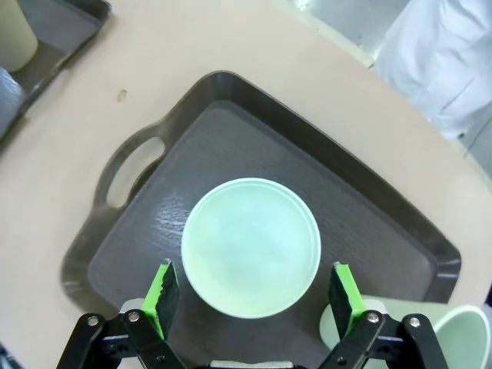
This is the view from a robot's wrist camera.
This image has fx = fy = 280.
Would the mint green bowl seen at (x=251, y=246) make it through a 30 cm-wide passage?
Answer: Yes
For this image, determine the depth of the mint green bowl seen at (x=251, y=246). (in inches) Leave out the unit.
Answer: 9.1
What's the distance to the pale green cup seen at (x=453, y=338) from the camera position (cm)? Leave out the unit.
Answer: 15.3
